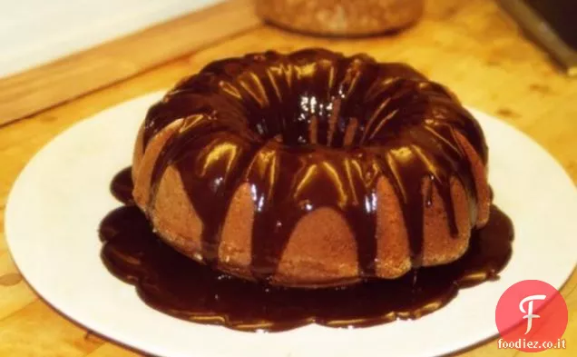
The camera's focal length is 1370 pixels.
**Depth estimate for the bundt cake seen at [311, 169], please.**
92.9cm

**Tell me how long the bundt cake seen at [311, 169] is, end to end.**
24.5cm

